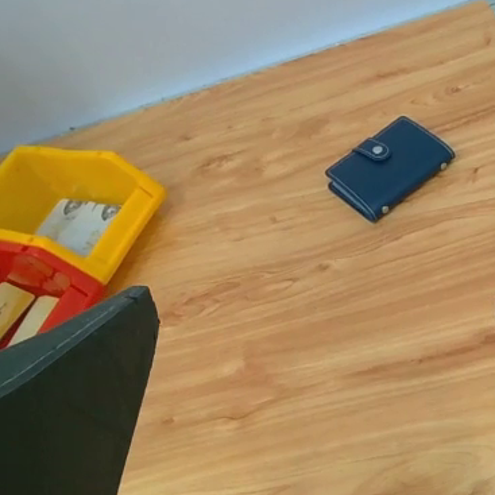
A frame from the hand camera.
the card holder span: 111 mm
the card holder camera depth: 553 mm
